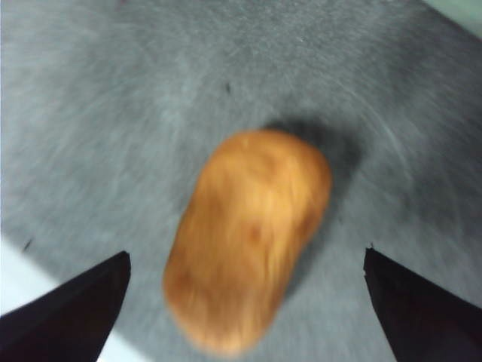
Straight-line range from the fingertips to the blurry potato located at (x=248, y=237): 15 millimeters.
